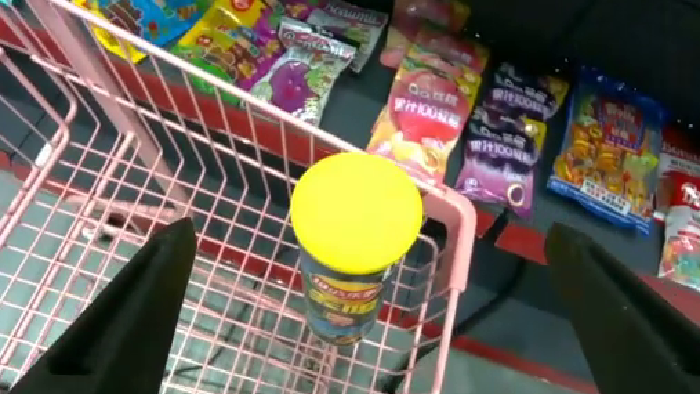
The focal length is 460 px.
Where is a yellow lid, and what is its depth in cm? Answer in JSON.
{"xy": [356, 201], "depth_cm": 23.9}
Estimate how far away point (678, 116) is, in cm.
72.0
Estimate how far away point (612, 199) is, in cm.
61.1
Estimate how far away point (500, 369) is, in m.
1.110
